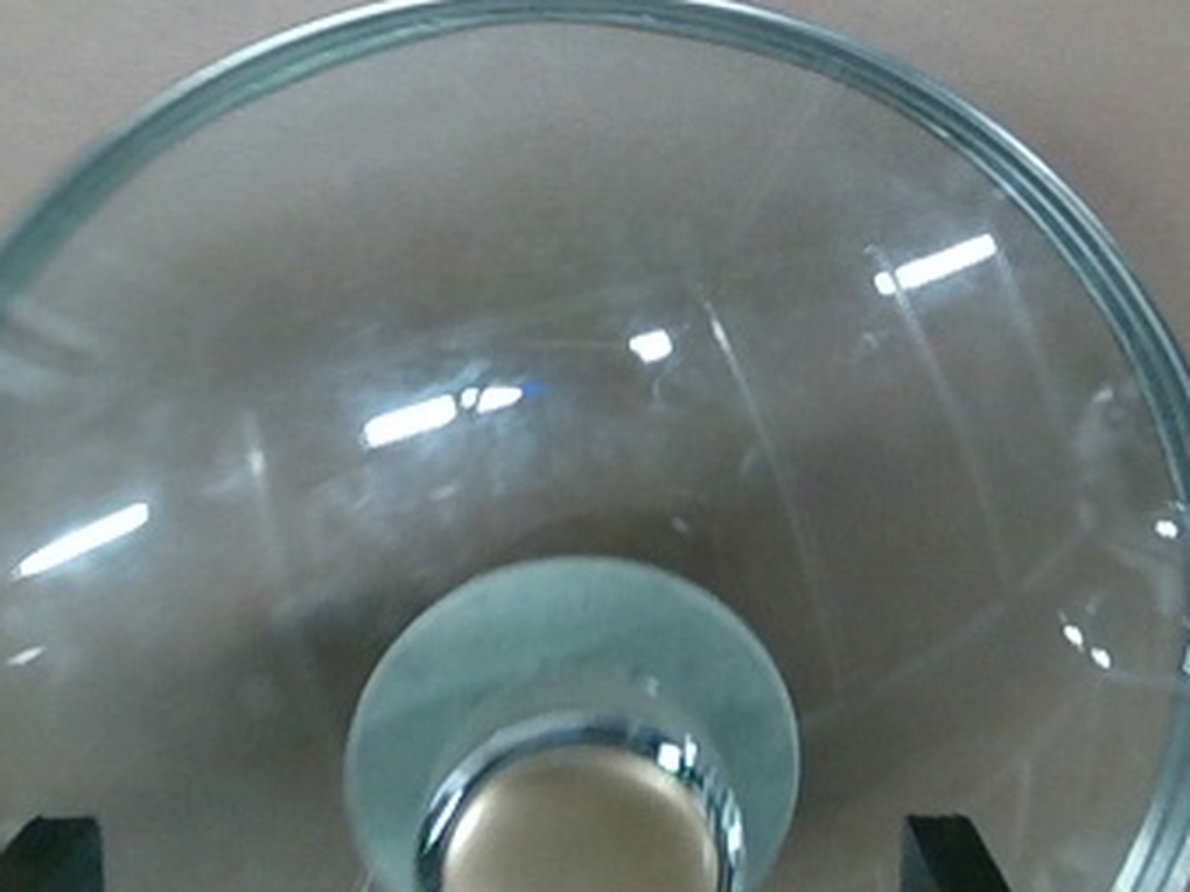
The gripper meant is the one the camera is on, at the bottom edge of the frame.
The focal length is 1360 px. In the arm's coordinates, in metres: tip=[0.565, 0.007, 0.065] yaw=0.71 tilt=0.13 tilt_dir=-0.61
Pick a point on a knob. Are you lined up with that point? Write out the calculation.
Knob: at (582, 869)
Where the gripper would land: (509, 794)
Error right in the picture ≈ 0.009 m
Error up in the picture ≈ -0.011 m
Picture right, in the arm's axes = (cos(yaw), sin(yaw)) = (cos(0.71), sin(0.71)) = (0.758, 0.652)
Picture up, in the arm's axes = (-sin(yaw), cos(yaw)) = (-0.652, 0.758)
Move = error right × picture right + error up × picture up = 0.009 × (0.758, 0.652) + (-0.011) × (-0.652, 0.758) = (0.014, -0.002) m
Target = tip + move = (0.565, 0.007) + (0.014, -0.002) = (0.579, 0.005) m
Length of the move = √(0.014² + (-0.002)²) = 0.014 m
Lined up (within 0.02 m)? 0.014 < 0.02, so yes
